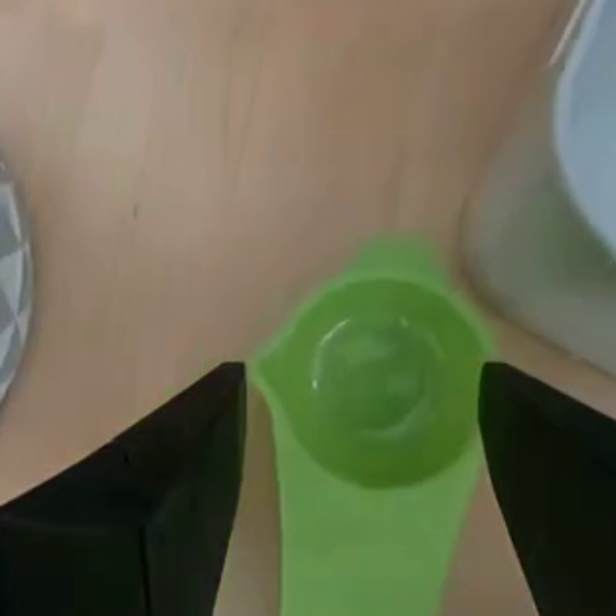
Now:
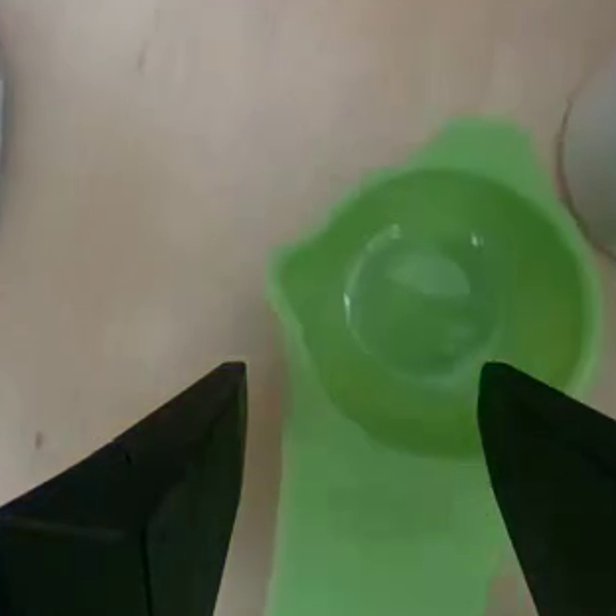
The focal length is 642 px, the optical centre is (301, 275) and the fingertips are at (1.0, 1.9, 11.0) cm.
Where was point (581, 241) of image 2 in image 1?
[483, 317]
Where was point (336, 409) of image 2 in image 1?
[317, 465]
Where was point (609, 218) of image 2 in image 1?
[500, 297]
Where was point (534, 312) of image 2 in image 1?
[453, 374]
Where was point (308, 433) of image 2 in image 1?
[300, 487]
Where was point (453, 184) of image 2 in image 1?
[380, 285]
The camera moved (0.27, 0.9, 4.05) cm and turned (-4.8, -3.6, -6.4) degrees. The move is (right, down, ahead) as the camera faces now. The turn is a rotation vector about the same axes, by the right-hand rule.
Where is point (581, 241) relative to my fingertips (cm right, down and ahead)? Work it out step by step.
In image 1: (483, 317)
Lens distortion: small
Corrected for the turn = (483, 317) rotated by (4.8, 3.6, 6.4) degrees = (524, 286)
Disparity in x = 524 - 581 = -57 px
Pixels from centre = 524 - 301 = 223 px
Depth = (focal length * move right - pixels from centre * move ahead) / disparity = (642 * 0.27 - 223 * 4.05) / (-57) = (173.34 - 903.15) / (-57) = -729.81 / (-57) = 12.8 cm
Right of the camera = (x - centre x) * depth / focal length = (581 - 301) * 12.8 / 642 = 5.6 cm
Down from the camera = (y - centre y) * depth / focal length = (241 - 275) * 12.8 / 642 = -0.7 cm
Offset = (right, down, depth) - fingertips = (5.6, -0.7, 12.8) - (1.0, 1.9, 11.0) = (4.6, -2.6, 1.8) cm
Between the fingers? no
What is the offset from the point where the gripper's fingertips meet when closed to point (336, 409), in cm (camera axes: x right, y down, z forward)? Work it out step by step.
In image 1: (317, 465)
Lens distortion: small
Corrected for the turn = (317, 465) rotated by (4.8, 3.6, 6.4) degrees = (339, 411)
Disparity in x = 339 - 336 = 3 px, too small to triangulate
Depth by eye ~ 12.7 cm
Right of the camera = (x - centre x) * depth / focal length = (336 - 301) * 12.7 / 642 = 0.7 cm
Down from the camera = (y - centre y) * depth / focal length = (409 - 275) * 12.7 / 642 = 2.7 cm
Offset = (right, down, depth) - fingertips = (0.7, 2.7, 12.7) - (1.0, 1.9, 11.0) = (-0.3, 0.8, 1.7) cm
Between the fingers? maybe
